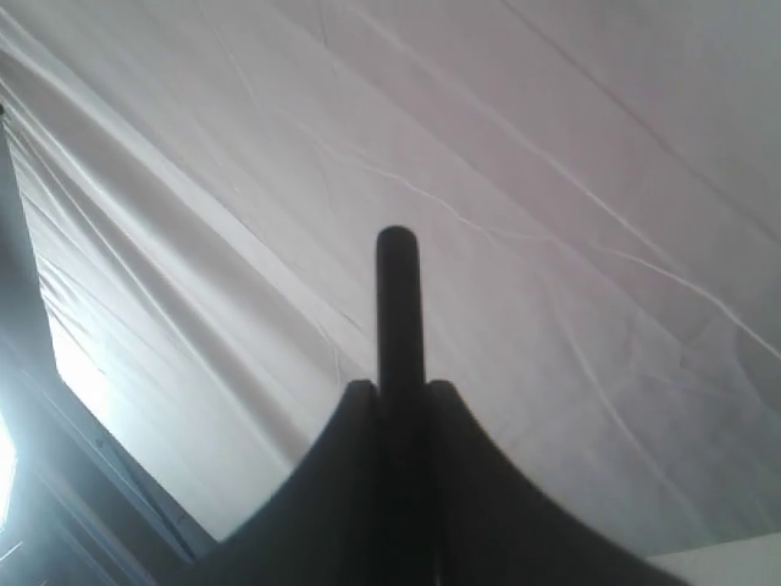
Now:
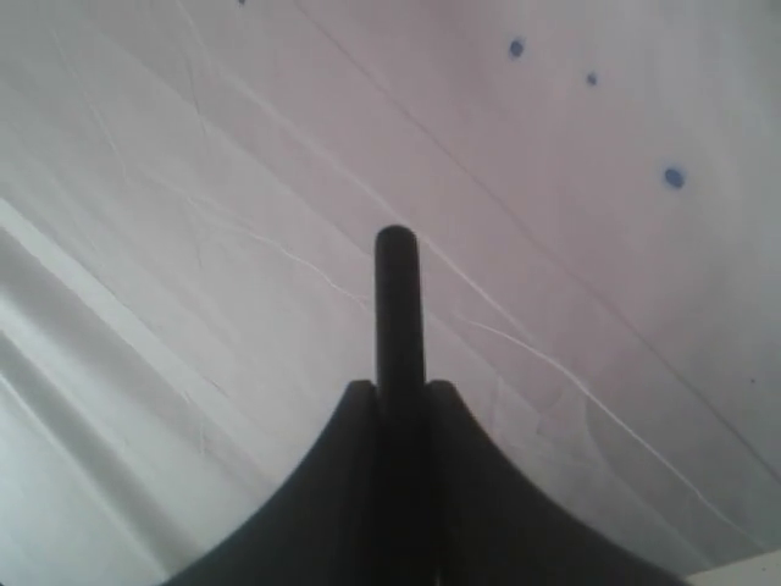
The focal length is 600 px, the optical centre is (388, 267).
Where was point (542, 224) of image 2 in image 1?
[692, 141]
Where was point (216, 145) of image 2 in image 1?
[346, 83]
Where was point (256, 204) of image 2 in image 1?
[385, 140]
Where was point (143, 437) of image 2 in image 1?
[284, 366]
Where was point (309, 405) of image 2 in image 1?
[438, 337]
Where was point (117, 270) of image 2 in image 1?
[257, 211]
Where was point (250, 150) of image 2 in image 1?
[379, 85]
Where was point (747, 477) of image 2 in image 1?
out of view
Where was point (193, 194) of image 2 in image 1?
[325, 134]
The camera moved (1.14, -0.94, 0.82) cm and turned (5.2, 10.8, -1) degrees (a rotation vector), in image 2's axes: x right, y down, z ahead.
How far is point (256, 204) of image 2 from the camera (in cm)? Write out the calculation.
In image 1: (385, 140)
Lens distortion: small
Corrected for the turn = (385, 140) rotated by (-5.2, -10.8, 1) degrees = (273, 193)
Shift in x = 273 - 256 = 17 px
Pixels from centre = 273 - 388 = -115 px
Depth = (focal length * move right - pixels from centre * move ahead) / shift = (600 * 1.14 - (-115) * 0.82) / 17 = (684 - (-94.3)) / 17 = 778.3 / 17 = 45.8 cm
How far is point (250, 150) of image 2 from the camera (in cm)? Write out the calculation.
In image 1: (379, 85)
Lens distortion: small
Corrected for the turn = (379, 85) rotated by (-5.2, -10.8, 1) degrees = (268, 139)
Shift in x = 268 - 250 = 18 px
Pixels from centre = 268 - 388 = -120 px
Depth = (focal length * move right - pixels from centre * move ahead) / shift = (600 * 1.14 - (-120) * 0.82) / 18 = (684 - (-98.4)) / 18 = 782.4 / 18 = 43.5 cm
